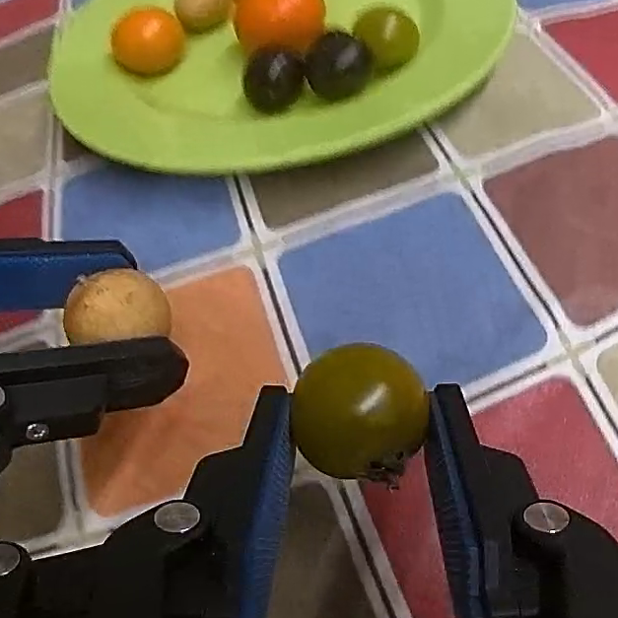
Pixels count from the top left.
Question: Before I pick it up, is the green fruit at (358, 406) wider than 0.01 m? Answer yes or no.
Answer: Yes

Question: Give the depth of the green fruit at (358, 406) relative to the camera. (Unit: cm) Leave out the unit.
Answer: 10.4

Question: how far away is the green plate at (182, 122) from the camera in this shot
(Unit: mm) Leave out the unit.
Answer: 230

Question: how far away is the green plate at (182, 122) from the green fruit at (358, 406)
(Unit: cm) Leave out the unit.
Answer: 16.3

